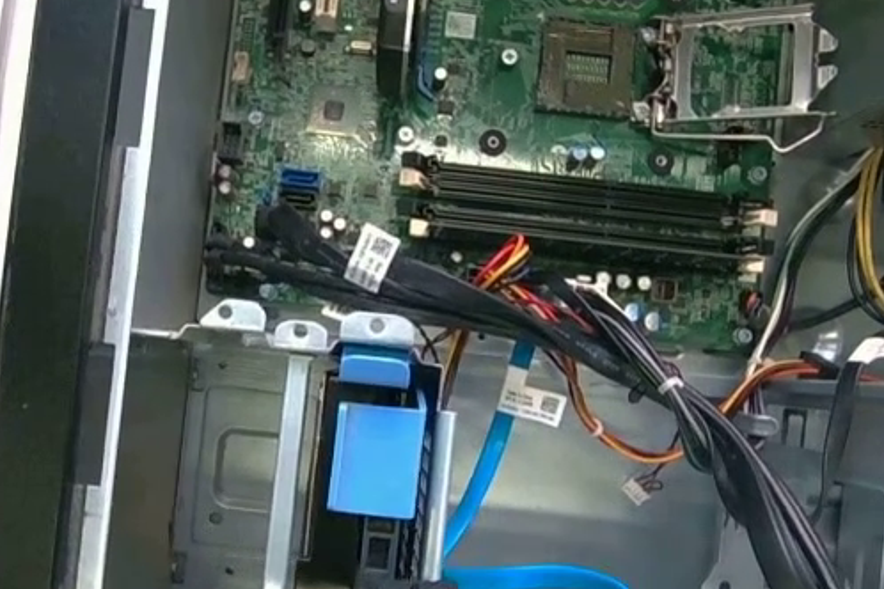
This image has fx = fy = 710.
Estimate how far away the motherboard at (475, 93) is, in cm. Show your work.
True size ≈ 23.8 cm
Edge pixels: (228, 60), (781, 135)
Size in pixels = sqrt((781 - 228)^2 + (135 - 60)^2) = 558 px
Depth = focal length * true size / size in pixels = 710 * 23.8 / 558 = 30.3 cm
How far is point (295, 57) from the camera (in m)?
0.31
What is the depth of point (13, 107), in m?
0.33
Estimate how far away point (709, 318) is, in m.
0.31
